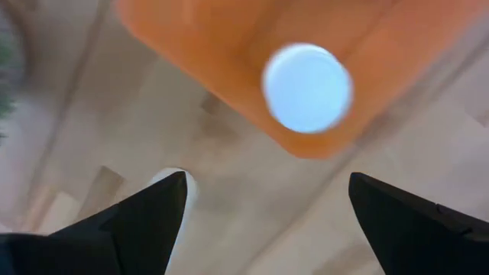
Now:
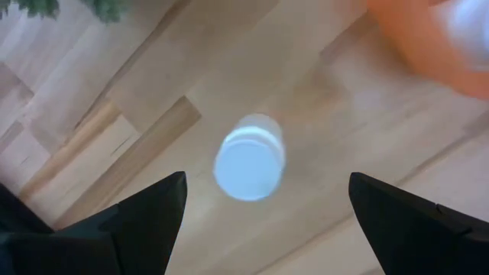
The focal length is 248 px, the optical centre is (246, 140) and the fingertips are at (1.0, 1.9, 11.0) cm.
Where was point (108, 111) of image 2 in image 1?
[47, 191]
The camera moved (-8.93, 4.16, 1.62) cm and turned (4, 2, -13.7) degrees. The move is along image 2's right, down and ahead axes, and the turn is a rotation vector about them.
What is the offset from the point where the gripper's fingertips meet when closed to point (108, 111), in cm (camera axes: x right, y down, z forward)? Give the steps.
In image 1: (47, 191)
Lens distortion: small
With the camera's turn undone = (47, 191) rotated by (-4, -2, 13.7) degrees = (21, 159)
Disparity in x = 21 - 108 = -87 px
Pixels from centre = 21 - 246 = -225 px
Depth = (focal length × move right - pixels from centre × move ahead) / disparity = (248 × (-8.93) - (-225) × 1.62) / (-87) = (-2214.64 - (-364.5)) / (-87) = -1850.14 / (-87) = 21.3 cm
Right of the camera = (x - centre x) × depth / focal length = (108 - 246) × 21.3 / 248 = -11.9 cm
Down from the camera = (y - centre y) × depth / focal length = (111 - 140) × 21.3 / 248 = -2.5 cm
From the fingertips = (right, down, depth) - fingertips = (-11.9, -2.5, 21.3) - (1.0, 1.9, 11.0) = (-12.9, -4.4, 10.3) cm
Is that point where the fingertips would close? no
